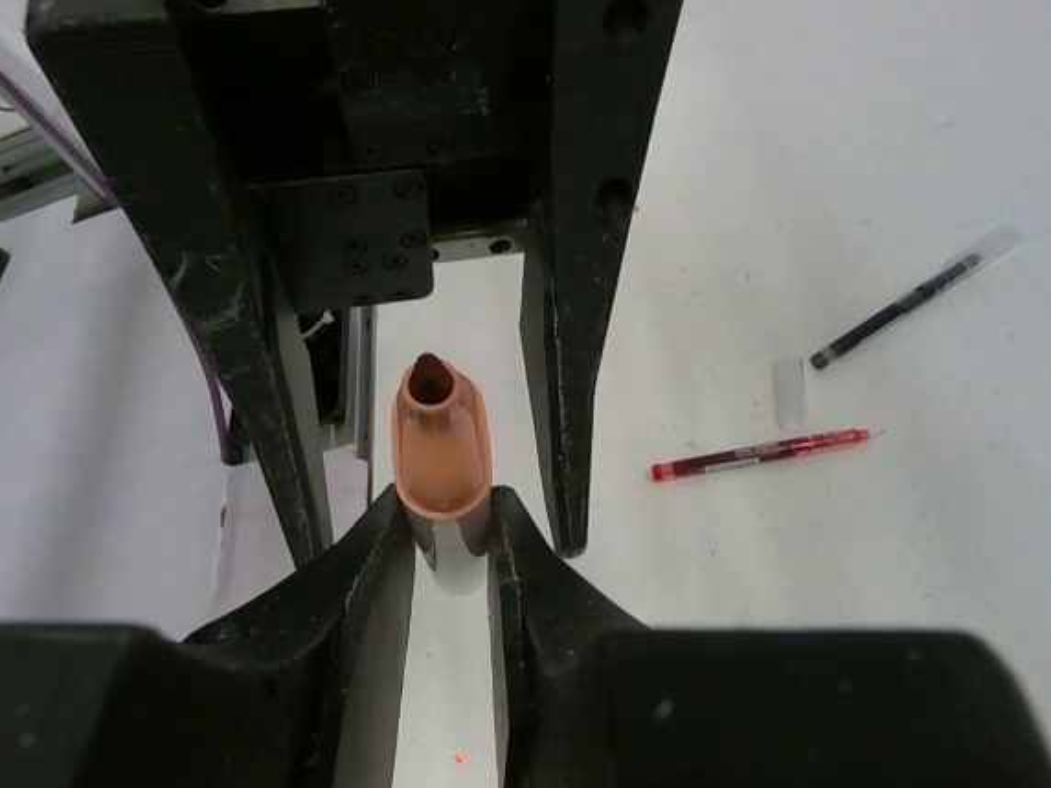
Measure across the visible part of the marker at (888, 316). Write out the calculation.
Real size ≈ 14.8 cm
Endpoints: (814, 367), (1015, 230)
Size in the image = √((1015 − 814)² + (367 − 230)²) = 243 px
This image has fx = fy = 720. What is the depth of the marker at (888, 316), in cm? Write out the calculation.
Distance = focal length × real size ÷ size in the image = 720 × 14.8 ÷ 243 = 43.9 cm
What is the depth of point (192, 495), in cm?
52.9
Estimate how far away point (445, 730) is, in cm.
38.1
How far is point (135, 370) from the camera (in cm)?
62.4
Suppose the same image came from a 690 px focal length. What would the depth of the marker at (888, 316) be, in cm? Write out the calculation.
Distance = focal length × real size ÷ size in the image = 690 × 14.8 ÷ 243 = 42.0 cm
